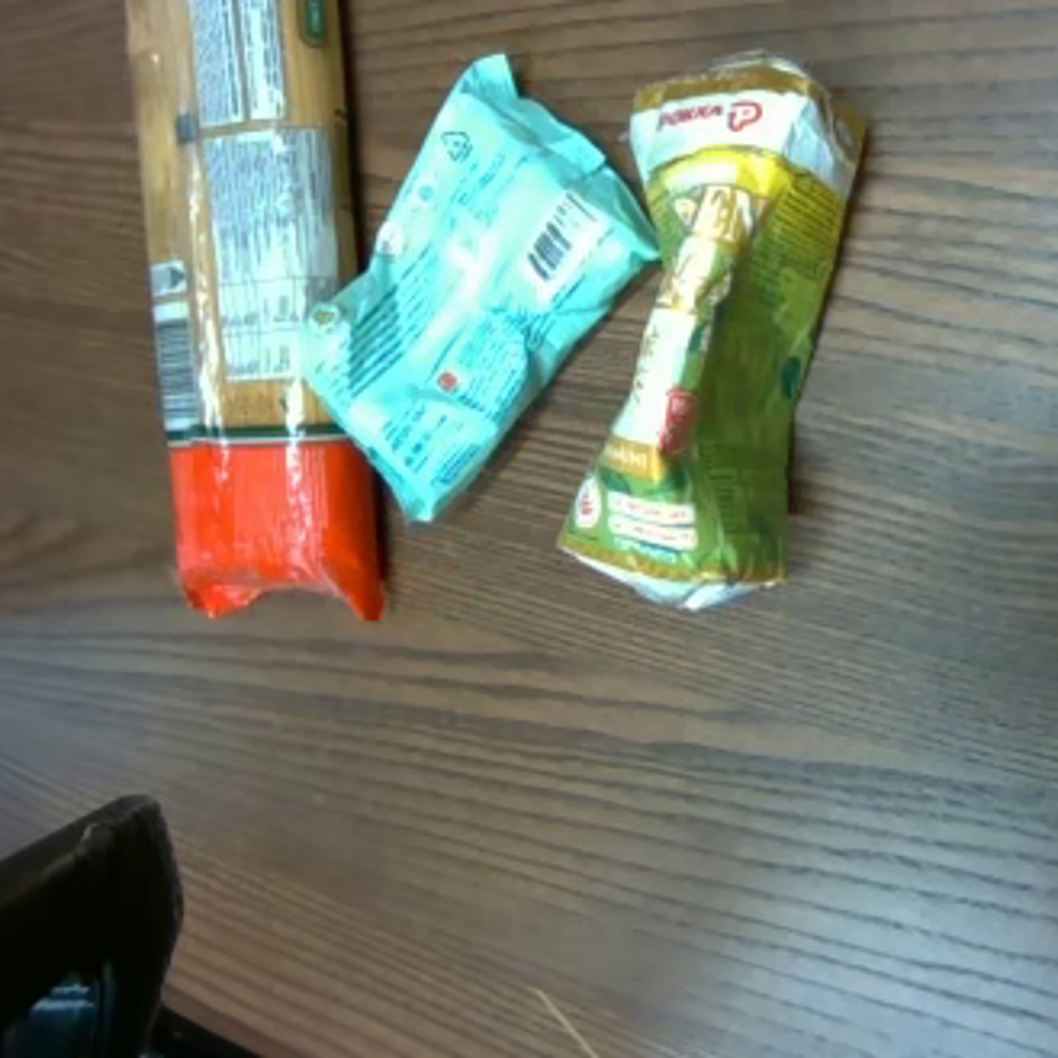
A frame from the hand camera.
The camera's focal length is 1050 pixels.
Input: How broad is the teal packet? Answer in cm. Reply in plain English.
Output: Around 7.1 centimeters, I'd say.
Input: What length does the teal packet have? Answer in cm. Reply in plain English.
Output: It comes to about 11.1 centimeters.
Input: What depth would a depth sensor at the camera report for the teal packet? Answer in cm. Reply in plain English.
Output: Estimated at 30.6 centimeters.
